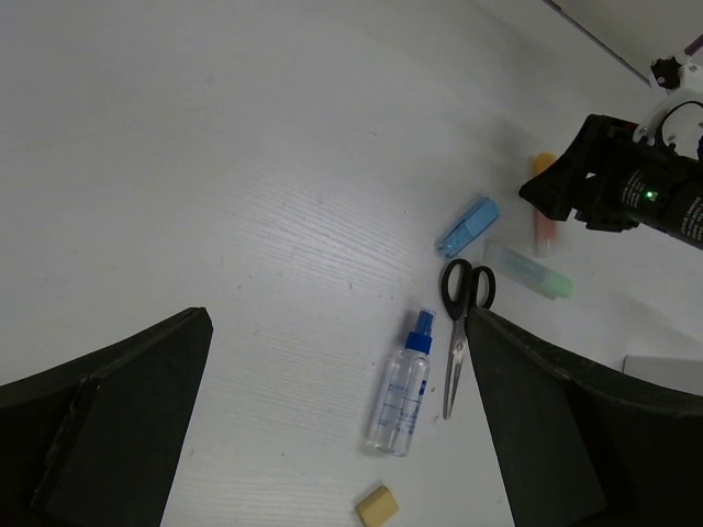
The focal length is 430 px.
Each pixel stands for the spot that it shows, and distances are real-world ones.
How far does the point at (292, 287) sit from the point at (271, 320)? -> approximately 32 mm
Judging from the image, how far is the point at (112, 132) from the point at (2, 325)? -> approximately 151 mm
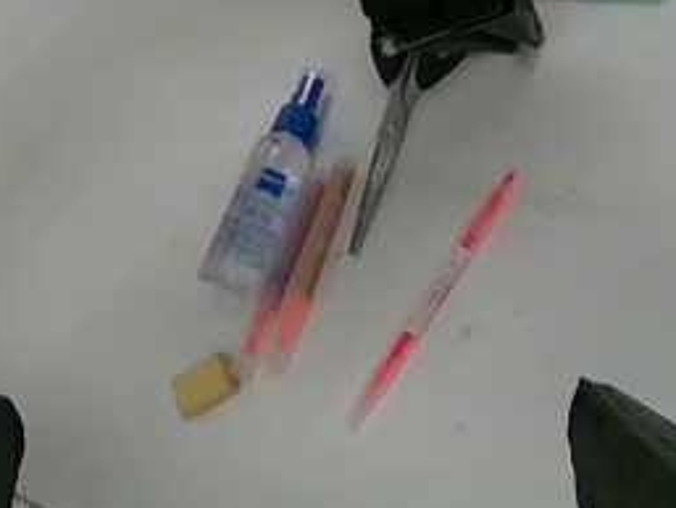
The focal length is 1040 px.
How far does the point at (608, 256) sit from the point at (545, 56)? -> approximately 116 mm
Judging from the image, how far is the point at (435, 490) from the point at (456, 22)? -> approximately 208 mm
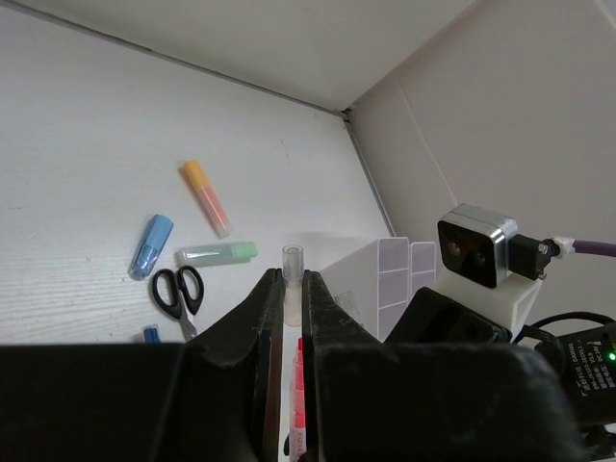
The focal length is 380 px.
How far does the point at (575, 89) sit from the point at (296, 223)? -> approximately 570 mm
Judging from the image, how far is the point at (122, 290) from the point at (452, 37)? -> approximately 837 mm
